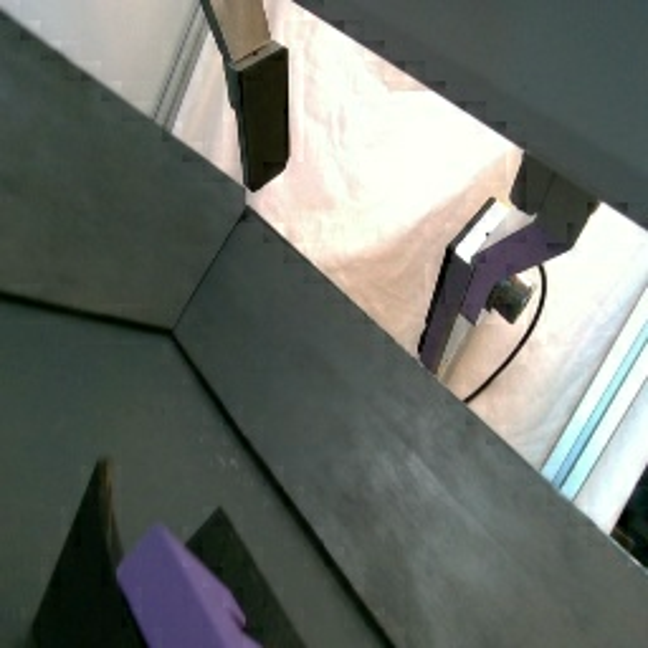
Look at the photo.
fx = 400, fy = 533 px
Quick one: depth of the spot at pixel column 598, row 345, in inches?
18.3 inches.
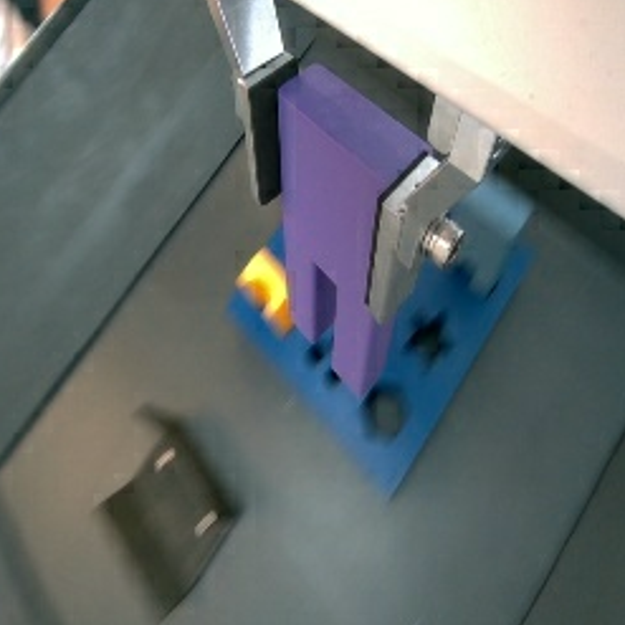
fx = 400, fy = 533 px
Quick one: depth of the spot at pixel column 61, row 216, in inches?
19.1 inches.
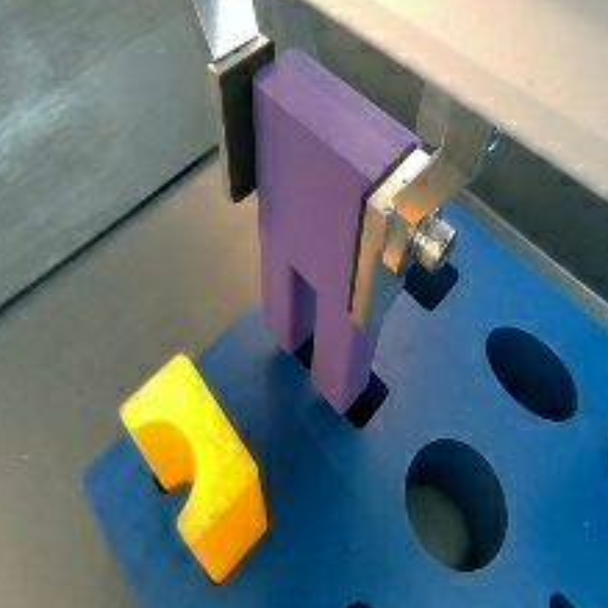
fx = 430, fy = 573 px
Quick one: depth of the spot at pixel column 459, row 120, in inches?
3.6 inches.
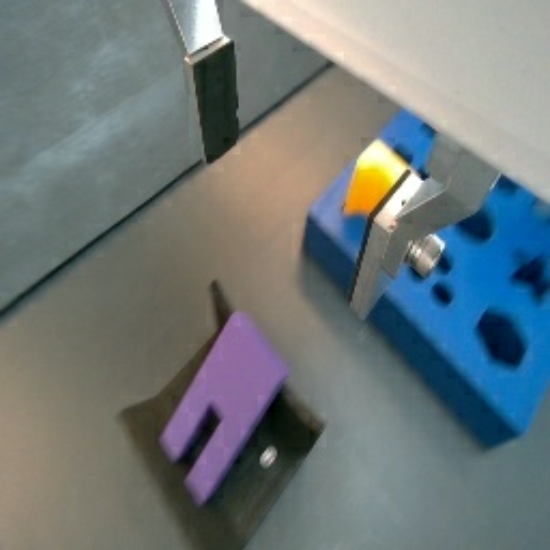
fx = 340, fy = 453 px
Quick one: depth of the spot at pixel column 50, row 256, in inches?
13.4 inches.
